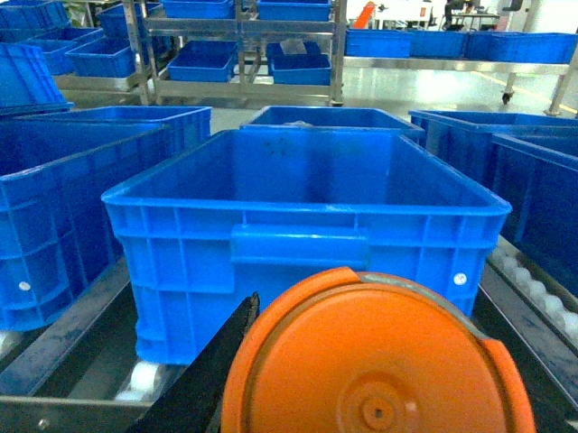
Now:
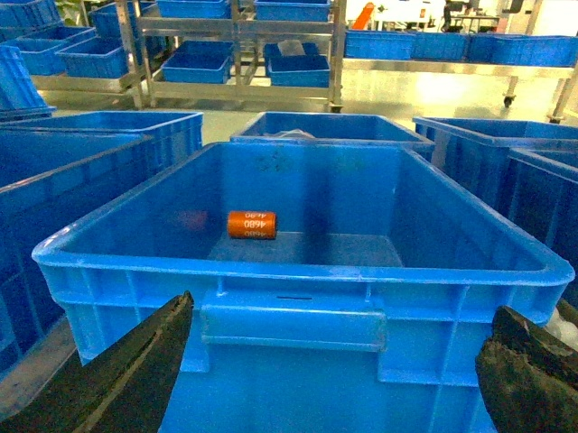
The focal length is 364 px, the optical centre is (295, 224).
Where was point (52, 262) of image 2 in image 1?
[118, 202]
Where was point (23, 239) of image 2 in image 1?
[74, 202]
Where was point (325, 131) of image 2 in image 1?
[326, 121]
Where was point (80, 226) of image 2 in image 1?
[131, 183]
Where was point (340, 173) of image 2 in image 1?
[339, 157]
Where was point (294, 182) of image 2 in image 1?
[298, 165]
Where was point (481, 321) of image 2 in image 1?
[442, 246]
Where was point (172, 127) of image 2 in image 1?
[184, 119]
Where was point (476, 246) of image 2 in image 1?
[448, 203]
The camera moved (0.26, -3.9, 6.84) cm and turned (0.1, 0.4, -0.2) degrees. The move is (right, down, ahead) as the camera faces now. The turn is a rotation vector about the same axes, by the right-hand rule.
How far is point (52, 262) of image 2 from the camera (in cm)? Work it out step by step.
Match in image 1: (118, 202)
Lens distortion: small
With the camera's turn undone = (118, 202) rotated by (-0.1, -0.4, 0.2) degrees = (115, 202)
Parallax in x = 115 - 52 = 63 px
Pixels from centre = 115 - 295 = -180 px
Depth = (focal length * move right - pixels from centre * move ahead) / parallax = (364 * 0.26 - (-180) * 6.84) / 63 = (94.64 - (-1231.2)) / 63 = 1325.84 / 63 = 21.0 cm
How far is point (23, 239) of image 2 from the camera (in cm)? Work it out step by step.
Match in image 1: (74, 202)
Lens distortion: small
With the camera's turn undone = (74, 202) rotated by (-0.1, -0.4, 0.2) degrees = (71, 202)
Parallax in x = 71 - 23 = 48 px
Pixels from centre = 71 - 295 = -224 px
Depth = (focal length * move right - pixels from centre * move ahead) / parallax = (364 * 0.26 - (-224) * 6.84) / 48 = (94.64 - (-1532.16)) / 48 = 1626.8 / 48 = 33.9 cm
